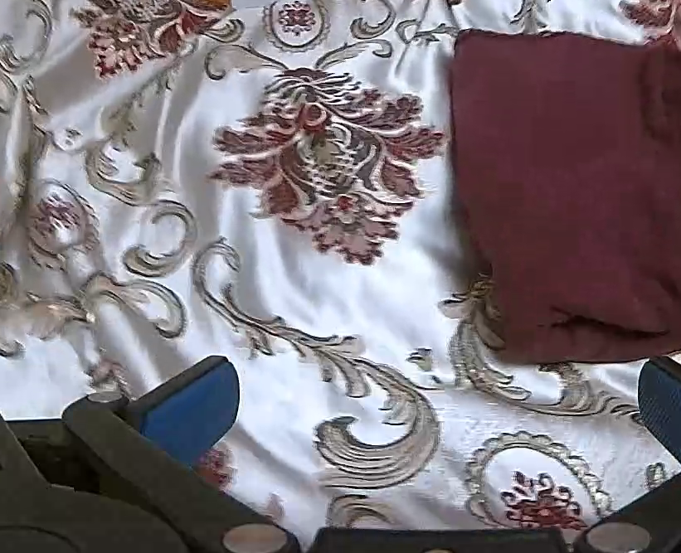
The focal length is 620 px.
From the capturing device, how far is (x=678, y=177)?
0.306 meters

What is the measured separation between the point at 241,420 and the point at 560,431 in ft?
0.505

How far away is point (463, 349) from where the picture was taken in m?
0.334

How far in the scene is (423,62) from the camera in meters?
0.479

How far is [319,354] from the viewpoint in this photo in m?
0.337

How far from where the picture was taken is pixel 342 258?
0.389 meters

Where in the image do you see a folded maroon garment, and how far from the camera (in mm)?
[615, 188], 330 mm

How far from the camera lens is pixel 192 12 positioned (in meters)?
0.528

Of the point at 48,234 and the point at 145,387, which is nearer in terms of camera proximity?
the point at 145,387

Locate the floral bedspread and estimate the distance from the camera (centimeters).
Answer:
[117, 221], 38.4 centimeters

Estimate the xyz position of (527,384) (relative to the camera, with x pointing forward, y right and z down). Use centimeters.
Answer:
(31.7, 9.8, 5.9)

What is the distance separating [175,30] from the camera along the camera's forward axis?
518 millimetres

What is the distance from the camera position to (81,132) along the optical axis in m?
0.444

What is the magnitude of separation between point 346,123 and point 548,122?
0.146 m

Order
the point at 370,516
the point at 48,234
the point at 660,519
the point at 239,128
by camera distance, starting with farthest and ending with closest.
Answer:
the point at 239,128
the point at 48,234
the point at 370,516
the point at 660,519

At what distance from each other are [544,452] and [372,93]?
298mm

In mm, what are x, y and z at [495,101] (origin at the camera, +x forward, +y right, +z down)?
(431, 112, -128)

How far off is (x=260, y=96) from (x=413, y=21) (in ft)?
0.589

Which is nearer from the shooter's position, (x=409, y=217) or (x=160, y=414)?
(x=160, y=414)
